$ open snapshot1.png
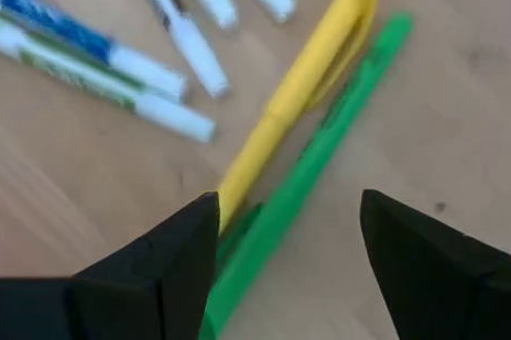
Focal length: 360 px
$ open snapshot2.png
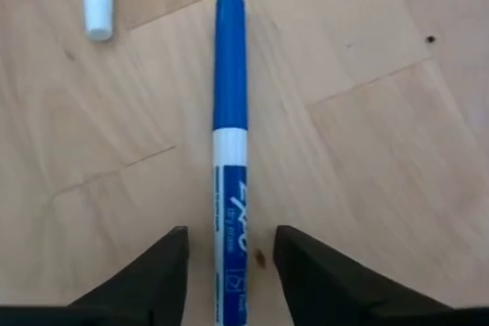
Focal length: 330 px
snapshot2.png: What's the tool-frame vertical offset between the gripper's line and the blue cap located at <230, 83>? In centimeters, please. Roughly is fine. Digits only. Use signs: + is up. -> +5
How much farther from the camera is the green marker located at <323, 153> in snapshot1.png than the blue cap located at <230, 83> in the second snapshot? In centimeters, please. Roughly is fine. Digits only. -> 3
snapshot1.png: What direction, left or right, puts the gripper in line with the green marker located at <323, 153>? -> right
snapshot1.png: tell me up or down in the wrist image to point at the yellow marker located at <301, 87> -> up
